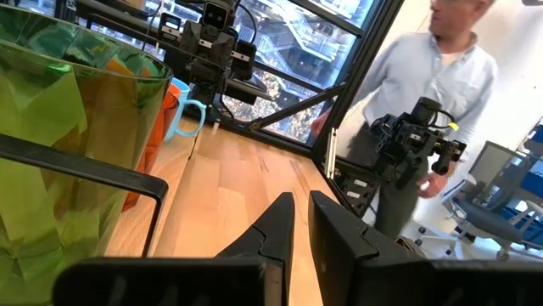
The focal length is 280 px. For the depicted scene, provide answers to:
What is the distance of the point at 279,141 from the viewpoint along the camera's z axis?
78.5cm

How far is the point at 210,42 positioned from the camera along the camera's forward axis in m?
0.53

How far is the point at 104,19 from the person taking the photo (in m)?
0.90

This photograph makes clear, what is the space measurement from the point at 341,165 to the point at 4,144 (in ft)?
2.48

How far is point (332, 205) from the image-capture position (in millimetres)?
89

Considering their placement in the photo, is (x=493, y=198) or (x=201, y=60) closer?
(x=201, y=60)

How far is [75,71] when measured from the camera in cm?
12.8

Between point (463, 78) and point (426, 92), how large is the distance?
0.11m

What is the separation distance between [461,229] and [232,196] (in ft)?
7.18

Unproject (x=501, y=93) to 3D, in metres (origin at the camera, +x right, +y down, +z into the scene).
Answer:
(1.760, -0.482, 2.105)

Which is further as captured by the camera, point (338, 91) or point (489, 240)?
point (489, 240)

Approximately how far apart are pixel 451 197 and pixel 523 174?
24.41 inches

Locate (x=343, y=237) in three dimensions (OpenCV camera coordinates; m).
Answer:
(0.017, 0.020, 0.067)

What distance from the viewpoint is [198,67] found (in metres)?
0.55

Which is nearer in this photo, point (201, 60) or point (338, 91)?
point (201, 60)

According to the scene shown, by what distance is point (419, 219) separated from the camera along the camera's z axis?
7.589 feet

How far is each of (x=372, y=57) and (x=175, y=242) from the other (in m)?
0.63

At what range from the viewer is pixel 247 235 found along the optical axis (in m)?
0.07

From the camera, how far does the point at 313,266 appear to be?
1.234ft

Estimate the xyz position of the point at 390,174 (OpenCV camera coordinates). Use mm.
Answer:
(355, 56, 831)

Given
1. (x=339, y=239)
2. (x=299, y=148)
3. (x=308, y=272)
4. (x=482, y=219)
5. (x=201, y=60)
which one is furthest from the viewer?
(x=482, y=219)

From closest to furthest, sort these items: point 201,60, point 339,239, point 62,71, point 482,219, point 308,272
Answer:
point 339,239 < point 62,71 < point 308,272 < point 201,60 < point 482,219

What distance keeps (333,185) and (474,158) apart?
197.2cm
